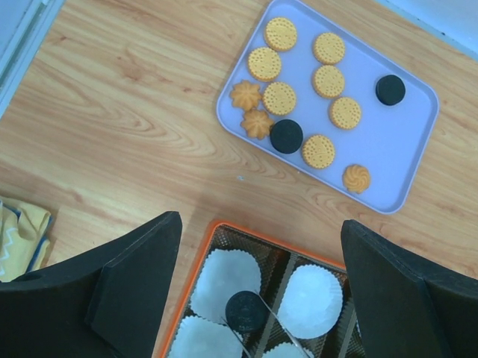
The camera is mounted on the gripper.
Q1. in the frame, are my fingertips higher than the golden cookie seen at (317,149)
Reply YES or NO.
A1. NO.

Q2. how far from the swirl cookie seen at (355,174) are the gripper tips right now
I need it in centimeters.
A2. 34.5 centimetres.

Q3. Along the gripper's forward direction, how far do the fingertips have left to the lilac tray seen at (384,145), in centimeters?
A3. 27.8 centimetres.

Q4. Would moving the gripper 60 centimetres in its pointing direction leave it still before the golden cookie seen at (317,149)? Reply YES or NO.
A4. NO.

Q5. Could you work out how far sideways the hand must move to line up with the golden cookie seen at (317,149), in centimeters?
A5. Right: 7.5 centimetres.

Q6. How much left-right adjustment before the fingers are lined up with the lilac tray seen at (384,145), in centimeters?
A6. Right: 18.2 centimetres.

